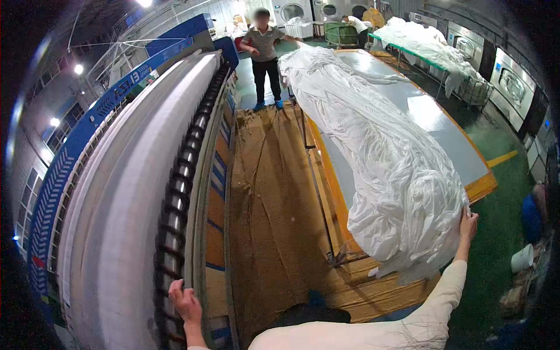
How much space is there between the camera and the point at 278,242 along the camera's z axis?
1553 mm

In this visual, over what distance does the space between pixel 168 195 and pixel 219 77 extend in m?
1.67

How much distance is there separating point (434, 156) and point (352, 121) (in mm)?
444

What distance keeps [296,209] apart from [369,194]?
113.6 cm

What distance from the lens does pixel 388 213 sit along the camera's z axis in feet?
1.80

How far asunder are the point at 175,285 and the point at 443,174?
96.4cm

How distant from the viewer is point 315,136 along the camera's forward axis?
100.5cm

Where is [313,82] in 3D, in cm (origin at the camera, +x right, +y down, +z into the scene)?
(20.4, -76.0, 119.1)

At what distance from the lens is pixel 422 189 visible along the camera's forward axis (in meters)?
0.48

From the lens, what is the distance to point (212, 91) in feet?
5.09

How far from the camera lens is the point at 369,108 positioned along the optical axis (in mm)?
767

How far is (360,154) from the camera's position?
2.401 ft

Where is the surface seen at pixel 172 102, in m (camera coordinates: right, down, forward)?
(-0.730, -0.518, 0.895)

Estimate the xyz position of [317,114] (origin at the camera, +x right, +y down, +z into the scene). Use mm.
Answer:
(201, -439, 1073)

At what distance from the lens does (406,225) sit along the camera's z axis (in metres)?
0.51

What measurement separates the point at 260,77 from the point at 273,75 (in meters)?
0.23

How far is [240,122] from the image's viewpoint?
285.0 centimetres

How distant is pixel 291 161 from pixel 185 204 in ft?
4.91
